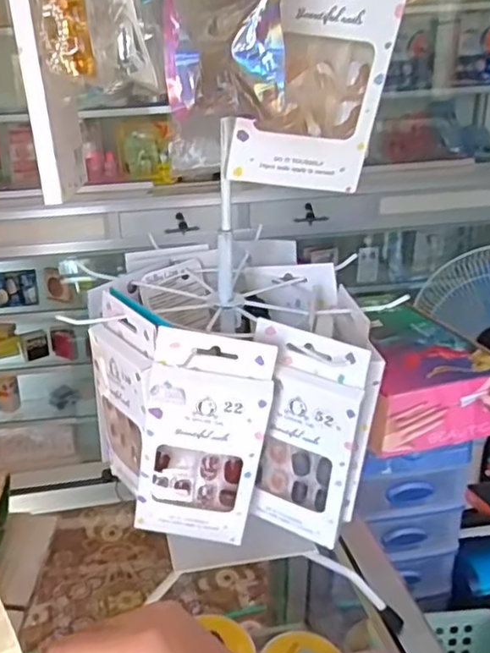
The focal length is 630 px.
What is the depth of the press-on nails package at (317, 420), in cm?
37.9
